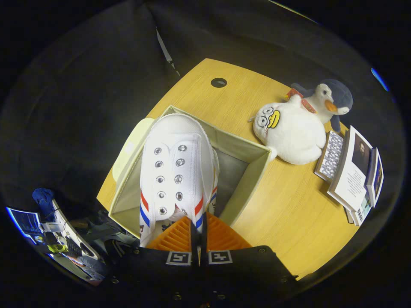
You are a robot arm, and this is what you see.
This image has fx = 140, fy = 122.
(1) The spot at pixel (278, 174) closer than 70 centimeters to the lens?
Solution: Yes.
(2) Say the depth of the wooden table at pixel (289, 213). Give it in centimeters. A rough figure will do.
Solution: 26 centimeters.
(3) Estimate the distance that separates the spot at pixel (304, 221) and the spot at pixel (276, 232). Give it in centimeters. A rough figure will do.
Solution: 9 centimeters.
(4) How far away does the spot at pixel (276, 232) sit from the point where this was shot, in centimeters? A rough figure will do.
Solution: 25 centimeters.
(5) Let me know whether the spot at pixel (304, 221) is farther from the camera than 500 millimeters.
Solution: No.
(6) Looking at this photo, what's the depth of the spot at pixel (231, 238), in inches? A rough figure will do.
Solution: 3 inches.
